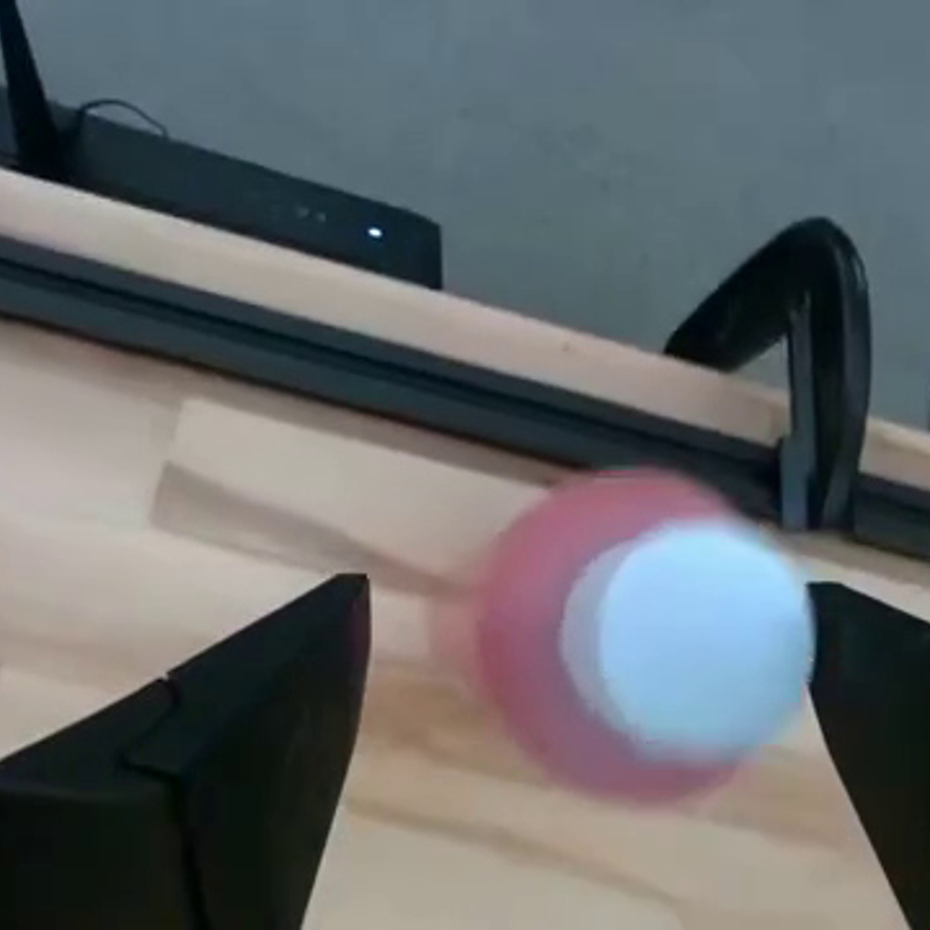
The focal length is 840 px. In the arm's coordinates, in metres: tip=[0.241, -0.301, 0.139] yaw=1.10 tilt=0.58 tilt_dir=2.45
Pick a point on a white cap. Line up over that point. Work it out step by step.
White cap: at (706, 634)
Where the gripper would land: (592, 609)
Gap right in the image: about 0.014 m
Gap up in the image: about -0.003 m
Image right, in the arm's axes = (cos(yaw), sin(yaw)) = (cos(1.10), sin(1.10)) = (0.454, 0.891)
Image up, in the arm's axes = (-sin(yaw), cos(yaw)) = (-0.891, 0.454)
Move = gap right * image right + gap up * image up = 0.014 * (0.454, 0.891) + (-0.003) * (-0.891, 0.454) = (0.009, 0.011) m
Goal = tip + move = (0.241, -0.301) + (0.009, 0.011) = (0.250, -0.290) m
Distance to move = sqrt(0.009^2 + 0.011^2) = 0.014 m
Already lined up (within 0.02 m)? 0.014 < 0.02, so yes
